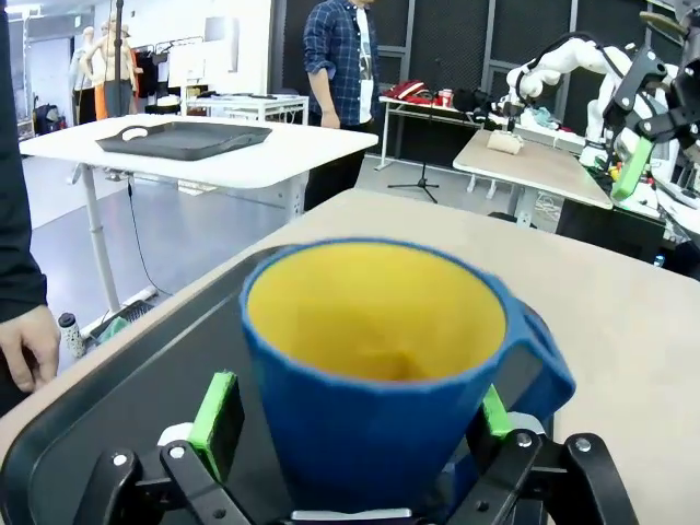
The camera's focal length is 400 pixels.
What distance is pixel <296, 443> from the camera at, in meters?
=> Pixel <296, 443> sits about 0.106 m away.
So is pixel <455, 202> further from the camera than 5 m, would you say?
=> No
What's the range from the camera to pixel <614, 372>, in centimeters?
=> It's 26.1 cm away.
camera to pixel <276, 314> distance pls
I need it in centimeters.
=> Roughly 12.8 cm.
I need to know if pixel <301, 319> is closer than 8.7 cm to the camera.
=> No
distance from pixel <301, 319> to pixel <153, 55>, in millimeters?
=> Straight line: 6010 mm.
